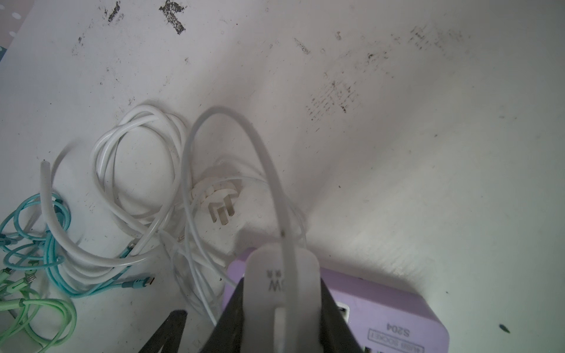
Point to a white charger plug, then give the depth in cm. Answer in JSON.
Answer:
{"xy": [281, 287], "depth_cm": 7.4}

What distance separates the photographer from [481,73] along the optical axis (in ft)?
0.499

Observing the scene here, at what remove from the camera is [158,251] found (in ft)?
0.716

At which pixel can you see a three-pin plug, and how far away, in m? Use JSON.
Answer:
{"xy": [217, 199], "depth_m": 0.202}

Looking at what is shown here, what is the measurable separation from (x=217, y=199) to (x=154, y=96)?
13.8cm

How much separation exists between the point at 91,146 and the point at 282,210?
0.847 ft

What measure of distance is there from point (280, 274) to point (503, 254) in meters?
0.178

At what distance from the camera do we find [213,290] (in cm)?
20.0

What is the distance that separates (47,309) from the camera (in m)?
0.257

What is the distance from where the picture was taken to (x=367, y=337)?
0.138 meters

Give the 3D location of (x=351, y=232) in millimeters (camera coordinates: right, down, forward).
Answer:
(60, 47, 171)

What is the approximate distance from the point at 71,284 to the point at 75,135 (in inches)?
6.95

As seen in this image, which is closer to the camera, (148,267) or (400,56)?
(400,56)

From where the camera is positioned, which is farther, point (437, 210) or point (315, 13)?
point (315, 13)

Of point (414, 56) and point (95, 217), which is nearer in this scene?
point (414, 56)

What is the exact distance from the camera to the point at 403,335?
0.132 meters

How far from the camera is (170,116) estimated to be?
22.1 centimetres

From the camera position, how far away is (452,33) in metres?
0.158

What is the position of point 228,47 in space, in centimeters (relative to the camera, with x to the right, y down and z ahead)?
(-5.6, -12.3, 20.8)
